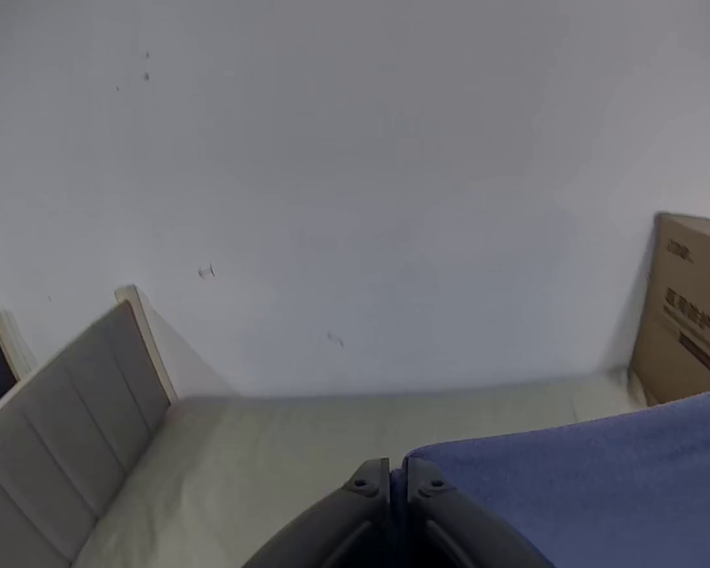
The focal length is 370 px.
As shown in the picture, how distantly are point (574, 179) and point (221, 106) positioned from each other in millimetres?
883

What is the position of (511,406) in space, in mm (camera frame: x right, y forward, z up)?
(411, 873, -326)

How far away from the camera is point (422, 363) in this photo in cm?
99.9

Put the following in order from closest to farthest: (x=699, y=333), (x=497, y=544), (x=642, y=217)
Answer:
(x=497, y=544) < (x=699, y=333) < (x=642, y=217)

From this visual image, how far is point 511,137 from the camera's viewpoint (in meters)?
0.762

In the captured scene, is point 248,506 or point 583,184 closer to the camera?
point 248,506

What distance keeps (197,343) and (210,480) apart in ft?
1.395

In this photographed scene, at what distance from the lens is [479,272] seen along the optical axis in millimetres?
889

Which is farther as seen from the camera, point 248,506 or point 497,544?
point 248,506

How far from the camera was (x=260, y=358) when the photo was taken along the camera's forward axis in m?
1.044

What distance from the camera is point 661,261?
764 millimetres

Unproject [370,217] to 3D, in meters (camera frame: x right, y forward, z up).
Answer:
(0.035, 0.868, 0.158)

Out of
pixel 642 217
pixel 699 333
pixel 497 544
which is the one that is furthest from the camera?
pixel 642 217

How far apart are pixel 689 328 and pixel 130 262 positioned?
60.24 inches

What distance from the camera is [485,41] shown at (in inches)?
26.98

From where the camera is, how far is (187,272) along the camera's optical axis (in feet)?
3.168

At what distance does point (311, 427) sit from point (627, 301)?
96.7 centimetres

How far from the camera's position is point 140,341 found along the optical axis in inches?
38.67

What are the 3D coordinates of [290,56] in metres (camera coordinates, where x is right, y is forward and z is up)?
(-0.161, 0.744, 0.525)

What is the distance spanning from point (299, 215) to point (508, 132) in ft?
1.756

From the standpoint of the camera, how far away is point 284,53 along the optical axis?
29.26 inches

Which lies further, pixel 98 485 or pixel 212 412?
pixel 212 412

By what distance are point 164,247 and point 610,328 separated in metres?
1.311
